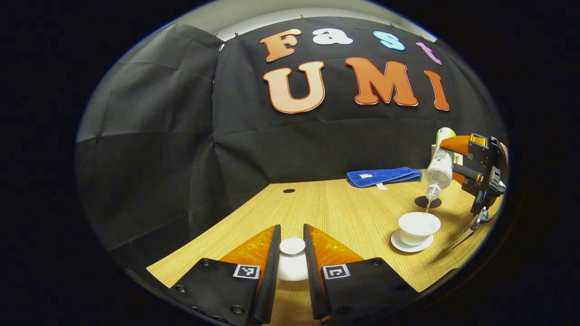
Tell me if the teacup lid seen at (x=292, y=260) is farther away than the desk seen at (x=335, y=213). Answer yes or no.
No.
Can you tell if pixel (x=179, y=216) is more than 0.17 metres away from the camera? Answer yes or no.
Yes.
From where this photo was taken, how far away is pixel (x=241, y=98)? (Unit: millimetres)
About 691 millimetres.
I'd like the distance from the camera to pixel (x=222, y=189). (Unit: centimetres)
About 71.7 centimetres.
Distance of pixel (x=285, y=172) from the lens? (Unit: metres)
About 0.775 metres.
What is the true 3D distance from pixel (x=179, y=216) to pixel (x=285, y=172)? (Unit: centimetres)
About 57.6 centimetres.
